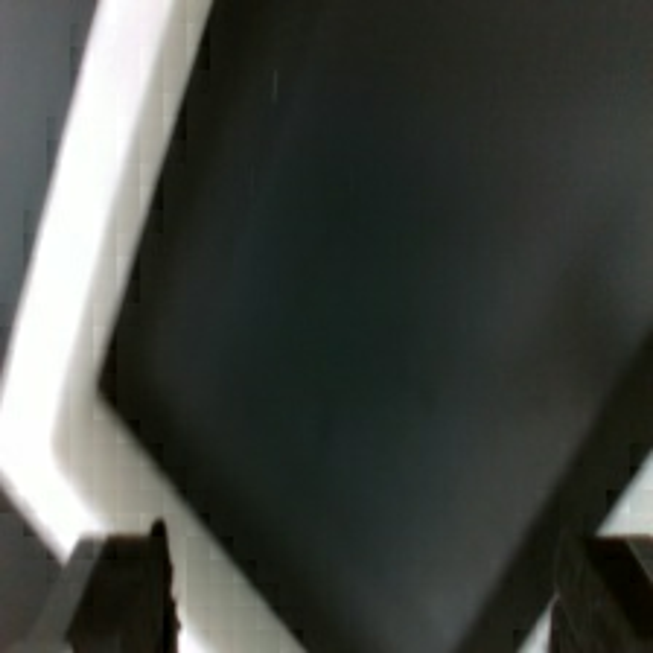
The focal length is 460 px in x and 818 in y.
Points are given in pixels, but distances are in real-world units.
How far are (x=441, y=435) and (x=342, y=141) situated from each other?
0.255 feet

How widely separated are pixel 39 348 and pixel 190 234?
0.194ft

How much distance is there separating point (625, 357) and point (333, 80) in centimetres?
12.2

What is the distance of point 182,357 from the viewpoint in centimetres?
19.6

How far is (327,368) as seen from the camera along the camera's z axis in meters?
0.188

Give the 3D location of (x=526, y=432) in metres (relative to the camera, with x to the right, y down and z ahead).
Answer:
(0.077, 0.025, 0.182)

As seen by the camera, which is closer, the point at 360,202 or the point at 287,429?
the point at 360,202

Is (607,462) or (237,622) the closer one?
(607,462)

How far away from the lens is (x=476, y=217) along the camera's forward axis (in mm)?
169

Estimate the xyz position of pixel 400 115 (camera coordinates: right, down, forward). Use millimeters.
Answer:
(25, -42, 166)

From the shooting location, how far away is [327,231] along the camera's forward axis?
17.7 centimetres

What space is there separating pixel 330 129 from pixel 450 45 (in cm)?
4.5

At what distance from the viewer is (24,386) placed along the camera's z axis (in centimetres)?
17.5

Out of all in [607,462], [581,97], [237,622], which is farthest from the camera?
[237,622]

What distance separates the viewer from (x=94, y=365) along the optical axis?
0.190 m

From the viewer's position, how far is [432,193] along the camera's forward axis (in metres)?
0.170

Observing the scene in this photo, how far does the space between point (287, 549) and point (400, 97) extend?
4.76 inches

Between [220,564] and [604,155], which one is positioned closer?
[604,155]

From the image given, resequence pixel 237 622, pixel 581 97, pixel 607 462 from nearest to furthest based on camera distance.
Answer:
pixel 581 97
pixel 607 462
pixel 237 622

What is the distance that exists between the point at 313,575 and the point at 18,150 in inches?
6.30

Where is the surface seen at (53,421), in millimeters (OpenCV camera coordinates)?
(-107, 22, 178)

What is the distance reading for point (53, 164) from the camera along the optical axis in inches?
7.37

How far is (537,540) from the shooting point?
0.625 ft
